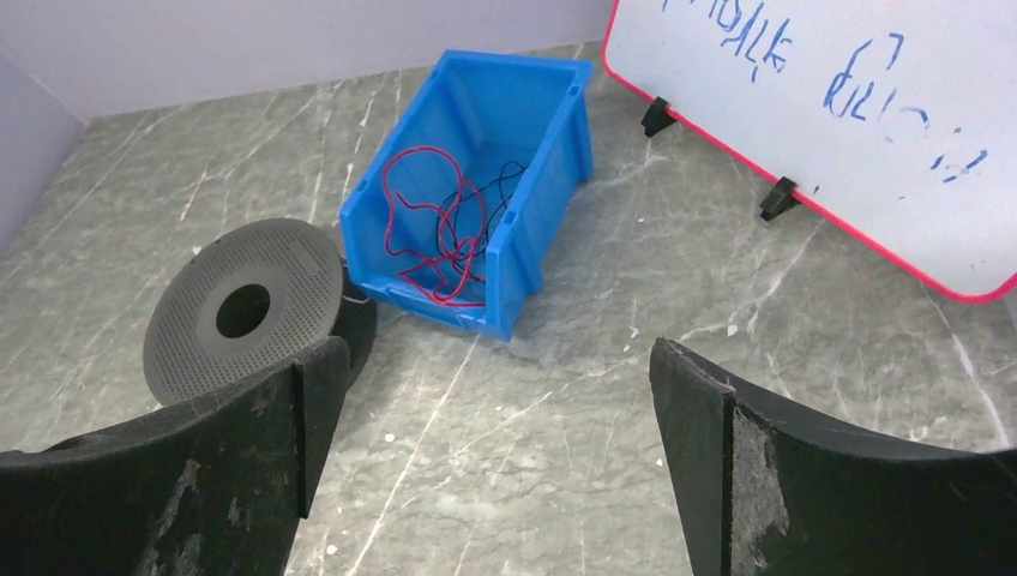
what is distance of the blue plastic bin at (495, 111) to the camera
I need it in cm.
around 52.4 cm
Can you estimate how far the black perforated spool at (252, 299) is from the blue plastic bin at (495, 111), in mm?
around 299 mm
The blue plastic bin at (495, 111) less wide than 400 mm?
yes
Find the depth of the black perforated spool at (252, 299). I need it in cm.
around 49.0 cm
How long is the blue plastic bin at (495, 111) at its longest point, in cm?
around 24.9 cm
